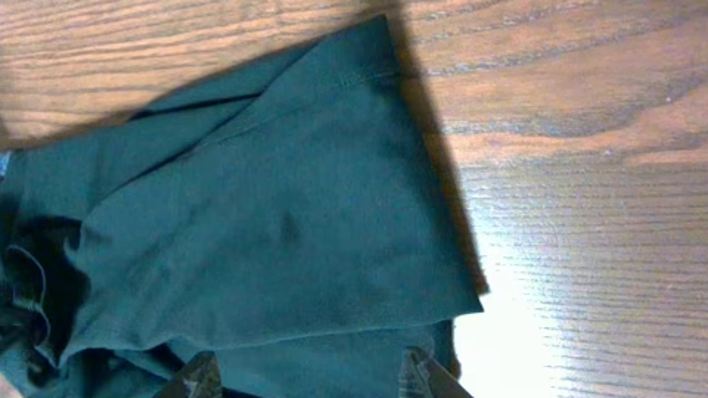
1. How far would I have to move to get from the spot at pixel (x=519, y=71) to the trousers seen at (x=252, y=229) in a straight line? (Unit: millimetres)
164 mm
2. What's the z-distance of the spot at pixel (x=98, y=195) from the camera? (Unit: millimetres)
320 mm
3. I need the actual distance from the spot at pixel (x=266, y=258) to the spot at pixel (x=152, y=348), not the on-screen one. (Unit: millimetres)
132 mm
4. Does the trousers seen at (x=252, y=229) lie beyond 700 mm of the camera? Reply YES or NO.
NO
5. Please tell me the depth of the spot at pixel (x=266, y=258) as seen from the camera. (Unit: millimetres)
277 mm
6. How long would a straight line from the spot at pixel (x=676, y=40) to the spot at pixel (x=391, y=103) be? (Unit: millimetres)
120 mm
